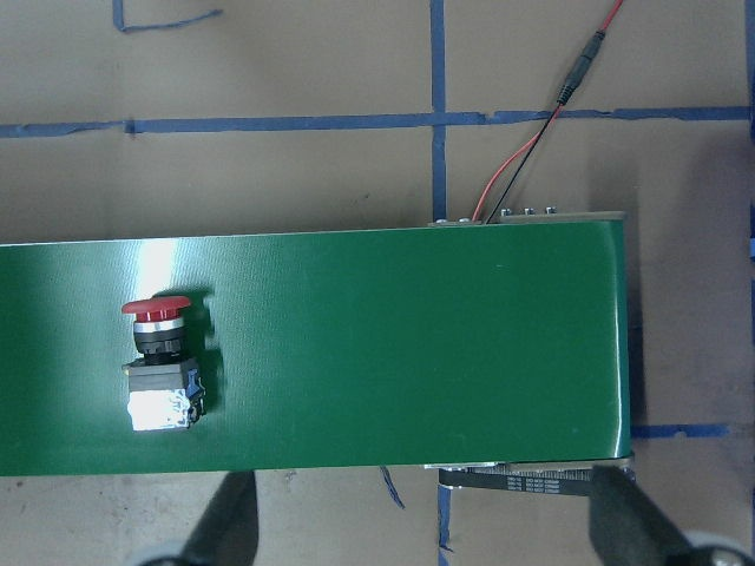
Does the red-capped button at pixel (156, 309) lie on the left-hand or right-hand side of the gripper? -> My answer: left.
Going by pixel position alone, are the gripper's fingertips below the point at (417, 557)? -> No.
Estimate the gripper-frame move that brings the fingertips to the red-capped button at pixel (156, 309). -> Go 5.9 inches to the left, 0.9 inches up and 7.0 inches forward.
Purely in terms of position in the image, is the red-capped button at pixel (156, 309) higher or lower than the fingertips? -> The red-capped button at pixel (156, 309) is higher in the image.
